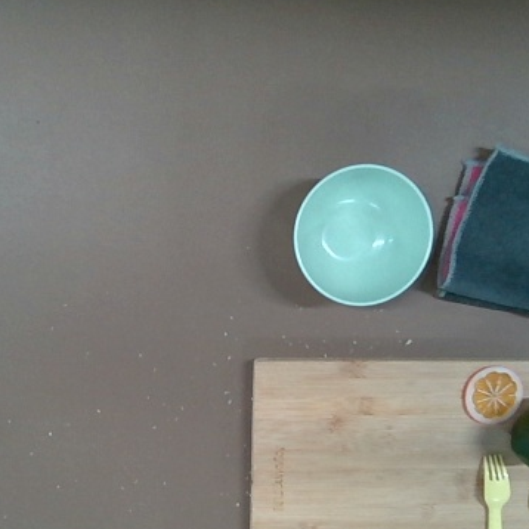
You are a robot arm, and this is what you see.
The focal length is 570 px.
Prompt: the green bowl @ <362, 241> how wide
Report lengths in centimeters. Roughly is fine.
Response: 12 centimeters

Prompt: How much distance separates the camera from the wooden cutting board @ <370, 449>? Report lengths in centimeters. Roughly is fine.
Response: 56 centimeters

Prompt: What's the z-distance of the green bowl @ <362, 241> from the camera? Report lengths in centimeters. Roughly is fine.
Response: 53 centimeters

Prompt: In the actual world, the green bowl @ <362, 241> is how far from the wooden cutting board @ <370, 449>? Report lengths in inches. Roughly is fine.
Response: 8 inches

